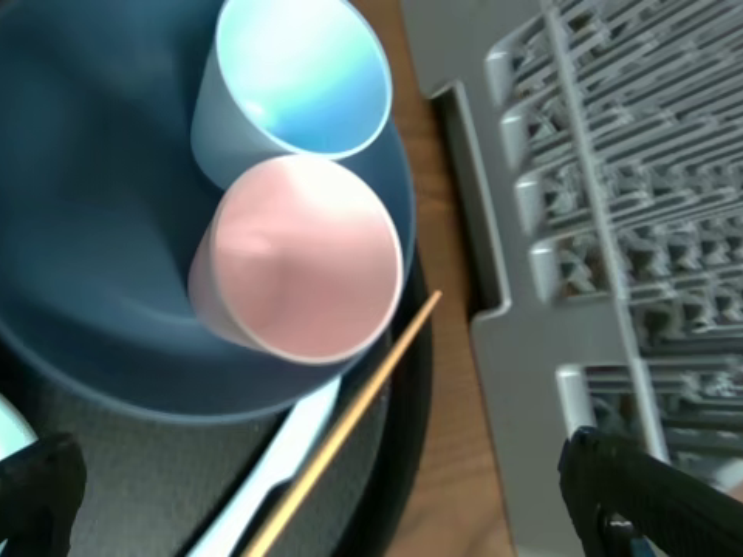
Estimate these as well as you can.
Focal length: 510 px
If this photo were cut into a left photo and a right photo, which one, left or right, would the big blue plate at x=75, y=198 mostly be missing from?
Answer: right
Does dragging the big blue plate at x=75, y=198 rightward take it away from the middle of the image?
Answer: no
